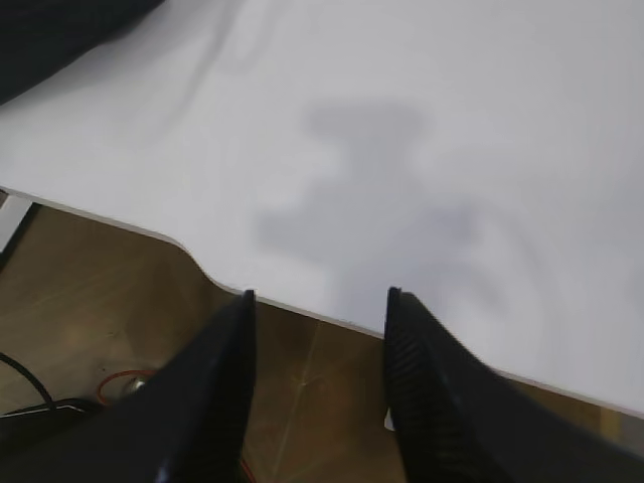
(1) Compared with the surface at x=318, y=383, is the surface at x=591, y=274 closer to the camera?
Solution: Yes.
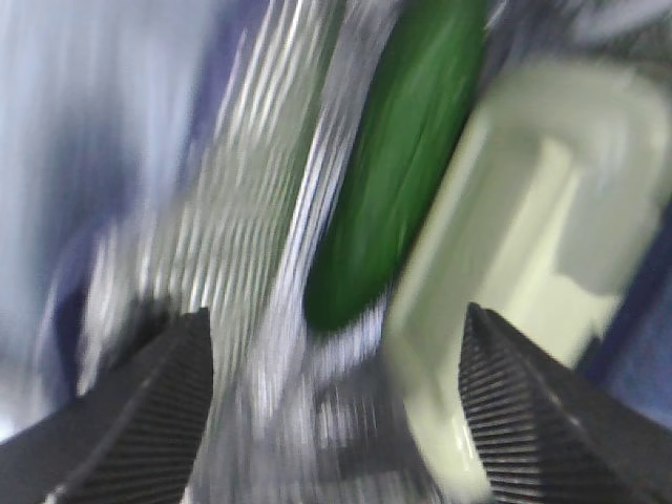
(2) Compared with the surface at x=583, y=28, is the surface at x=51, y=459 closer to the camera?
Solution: Yes.
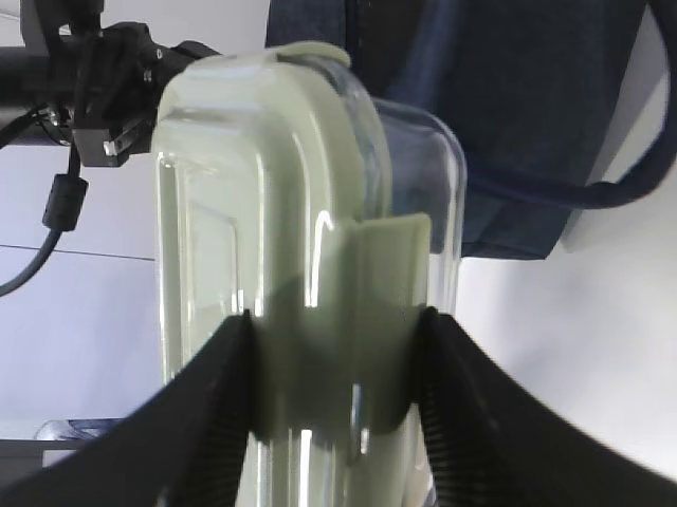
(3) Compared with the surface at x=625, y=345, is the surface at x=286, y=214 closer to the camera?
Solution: Yes.
